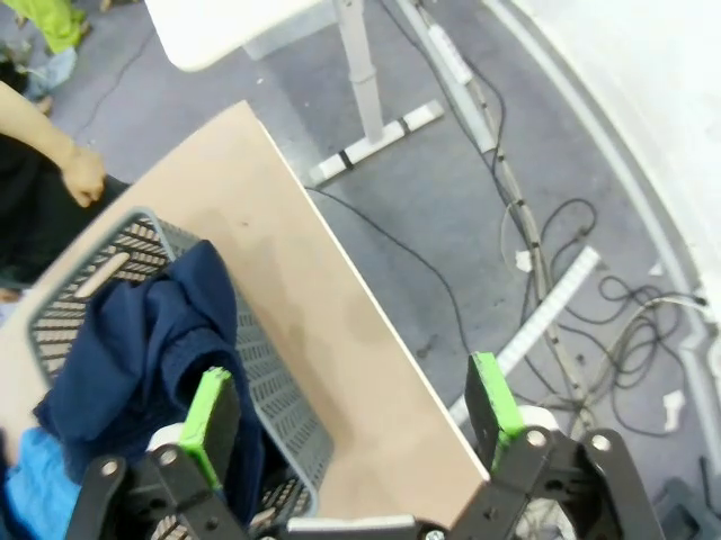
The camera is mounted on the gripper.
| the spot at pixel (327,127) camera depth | 135 cm |
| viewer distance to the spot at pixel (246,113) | 45 cm |
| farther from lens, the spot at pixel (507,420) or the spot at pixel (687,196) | the spot at pixel (687,196) |
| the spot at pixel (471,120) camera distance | 129 cm |
